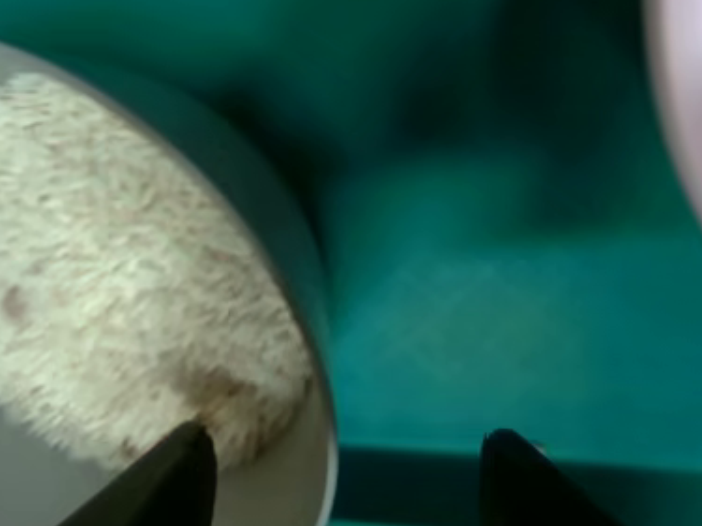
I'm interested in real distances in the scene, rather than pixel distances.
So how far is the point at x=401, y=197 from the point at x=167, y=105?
4.9 centimetres or so.
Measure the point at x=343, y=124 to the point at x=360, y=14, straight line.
Around 2.1 centimetres, point to point.
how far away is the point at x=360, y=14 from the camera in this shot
11.1 centimetres or so.
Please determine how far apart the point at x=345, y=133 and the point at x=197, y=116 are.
Around 2.9 centimetres.
